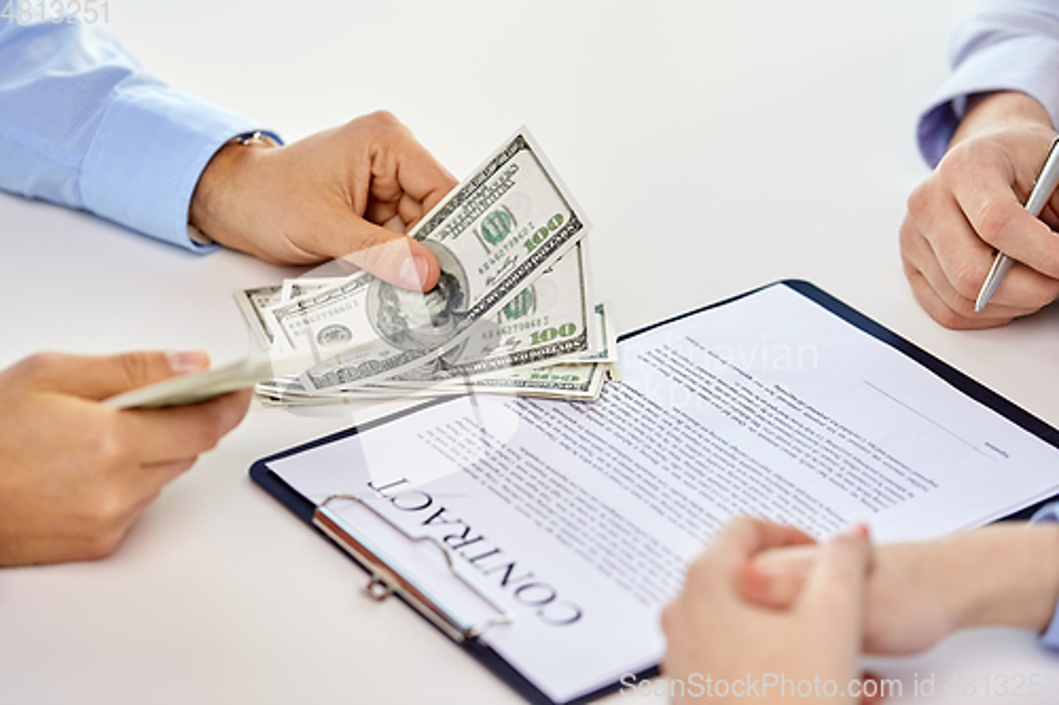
camera-to-hundred dollar bill located at [475, 384] distance:
653 millimetres
the fan of dollar bills located at [464, 316] camera distance:
683 millimetres
sensor-to-blue shirt cuff located at [155, 159] distance:
741 millimetres
the spot at [297, 102] distance from lens:
887 millimetres
the spot at [462, 583] observed depth:
556 millimetres
